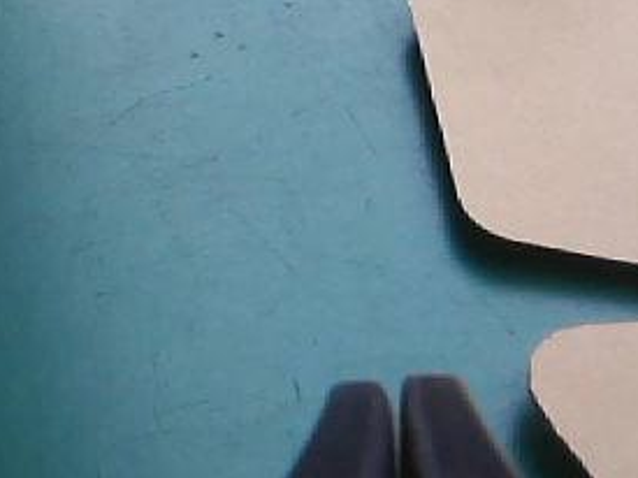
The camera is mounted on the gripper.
The spot at pixel (121, 360) appears at a camera distance of 321 millimeters.
The distance between the lens and the spot at pixel (61, 121) is 380 millimeters.
The distance between the lens and the spot at pixel (404, 131) is 380 millimeters.
From the lens, the spot at pixel (509, 328) is about 328 millimeters away.
Of the spot at pixel (22, 395) and the spot at pixel (597, 42), the one sitting further away is the spot at pixel (597, 42).
